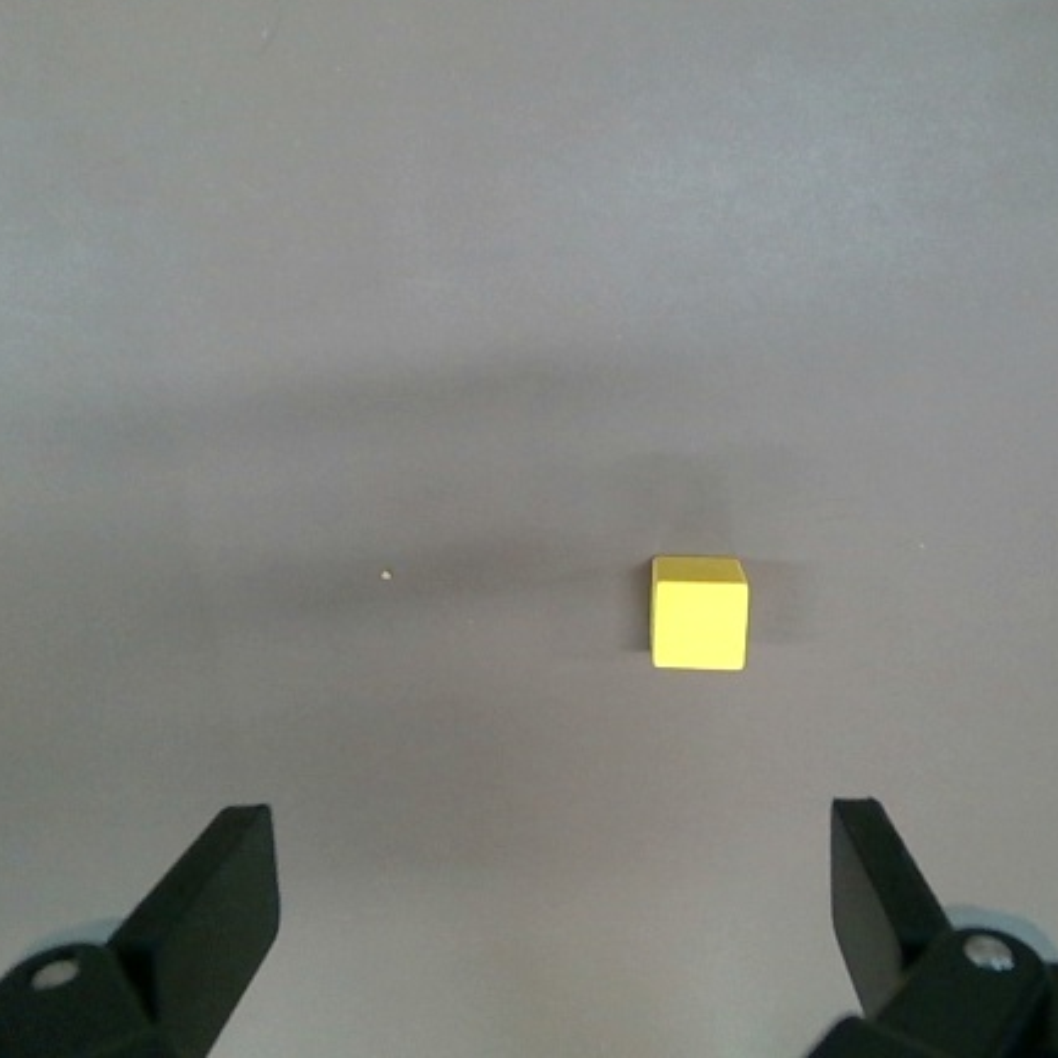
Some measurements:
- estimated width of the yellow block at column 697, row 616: 53 mm
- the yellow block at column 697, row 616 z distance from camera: 512 mm
